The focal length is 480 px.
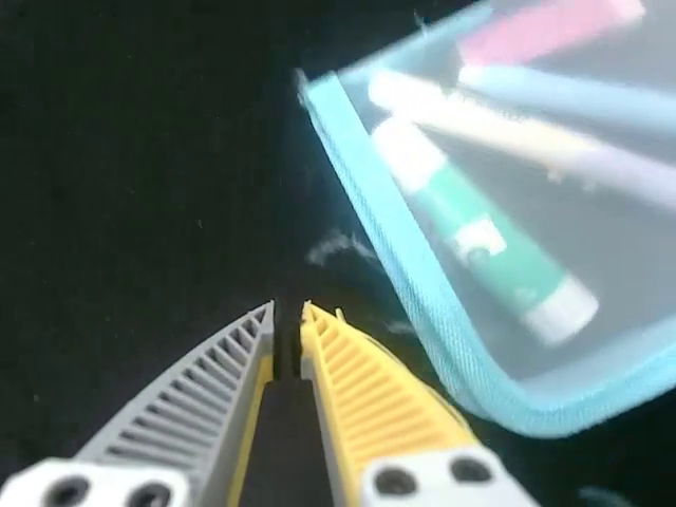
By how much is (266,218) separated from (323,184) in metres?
0.023

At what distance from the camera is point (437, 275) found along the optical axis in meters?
0.138

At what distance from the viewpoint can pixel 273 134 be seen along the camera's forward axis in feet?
0.573

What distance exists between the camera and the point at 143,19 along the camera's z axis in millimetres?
192

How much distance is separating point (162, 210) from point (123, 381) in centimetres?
6.0

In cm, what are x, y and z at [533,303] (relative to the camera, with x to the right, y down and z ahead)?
(6.2, 1.7, 14.5)

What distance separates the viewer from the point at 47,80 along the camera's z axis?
7.52 inches

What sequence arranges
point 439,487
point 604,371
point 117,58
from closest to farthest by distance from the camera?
point 439,487
point 604,371
point 117,58

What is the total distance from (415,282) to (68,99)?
0.151 meters

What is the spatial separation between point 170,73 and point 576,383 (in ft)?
0.574

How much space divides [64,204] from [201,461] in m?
0.135

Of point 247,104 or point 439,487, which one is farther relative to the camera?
point 247,104

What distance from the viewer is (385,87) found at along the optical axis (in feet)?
0.568

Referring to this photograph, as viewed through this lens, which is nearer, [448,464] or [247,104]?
[448,464]

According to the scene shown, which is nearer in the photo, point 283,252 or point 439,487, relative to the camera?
point 439,487

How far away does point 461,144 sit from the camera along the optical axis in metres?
0.164

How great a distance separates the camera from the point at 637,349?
0.462 feet

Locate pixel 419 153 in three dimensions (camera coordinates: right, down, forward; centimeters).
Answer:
(3.2, -3.2, 16.5)

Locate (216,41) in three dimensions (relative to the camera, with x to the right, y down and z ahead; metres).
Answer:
(-0.043, -0.079, 0.187)

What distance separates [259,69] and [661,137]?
0.463ft

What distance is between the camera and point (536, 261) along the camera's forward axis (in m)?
0.147

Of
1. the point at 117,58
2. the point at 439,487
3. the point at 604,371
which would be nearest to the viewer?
the point at 439,487

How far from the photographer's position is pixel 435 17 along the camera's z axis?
0.581ft
